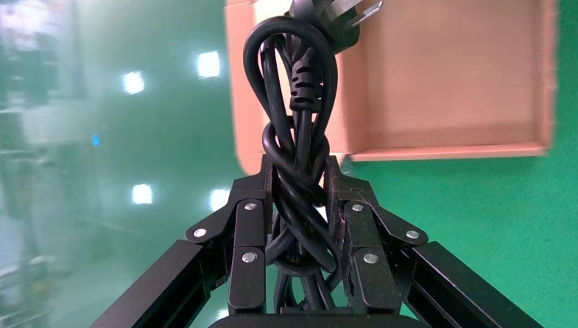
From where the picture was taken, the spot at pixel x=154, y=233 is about sixty-eight centimetres away.
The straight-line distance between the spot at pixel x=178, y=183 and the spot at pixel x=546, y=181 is fifty-five centimetres.
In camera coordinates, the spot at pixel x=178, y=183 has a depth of sixty-one centimetres.
